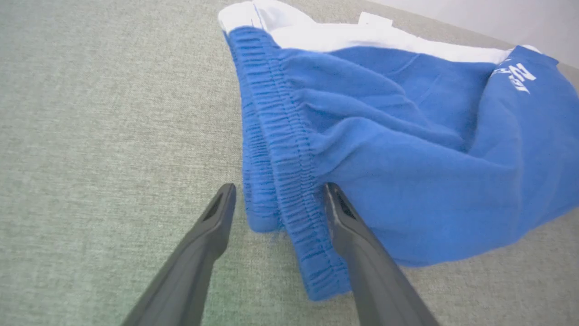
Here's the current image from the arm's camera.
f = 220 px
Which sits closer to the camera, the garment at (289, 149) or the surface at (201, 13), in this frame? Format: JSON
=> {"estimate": "garment at (289, 149)"}
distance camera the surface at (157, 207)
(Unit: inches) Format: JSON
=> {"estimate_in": 4.3}
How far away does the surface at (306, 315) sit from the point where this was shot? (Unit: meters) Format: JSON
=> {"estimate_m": 0.102}
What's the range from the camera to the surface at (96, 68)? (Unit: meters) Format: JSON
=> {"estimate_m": 0.143}
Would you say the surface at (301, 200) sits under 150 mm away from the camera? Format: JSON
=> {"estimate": true}
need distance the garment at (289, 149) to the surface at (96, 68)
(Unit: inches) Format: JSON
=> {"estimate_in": 5.9}
